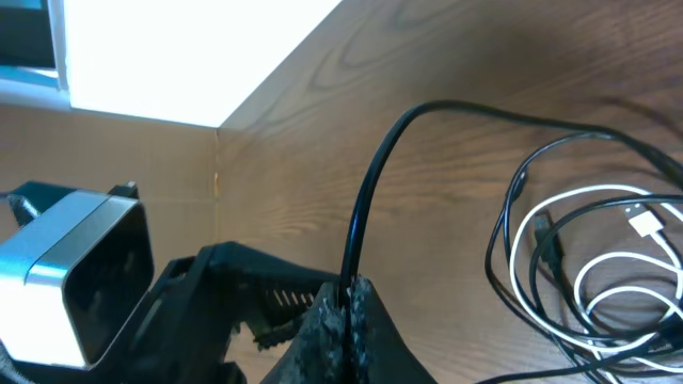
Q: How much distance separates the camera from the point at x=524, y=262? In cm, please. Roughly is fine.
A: 31 centimetres
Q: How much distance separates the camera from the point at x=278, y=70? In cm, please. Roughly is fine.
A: 72 centimetres
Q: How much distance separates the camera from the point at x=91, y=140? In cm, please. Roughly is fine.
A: 85 centimetres
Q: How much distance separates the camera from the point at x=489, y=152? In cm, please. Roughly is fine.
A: 34 centimetres
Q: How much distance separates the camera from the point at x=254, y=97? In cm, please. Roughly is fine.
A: 81 centimetres
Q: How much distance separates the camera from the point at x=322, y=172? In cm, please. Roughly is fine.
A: 57 centimetres
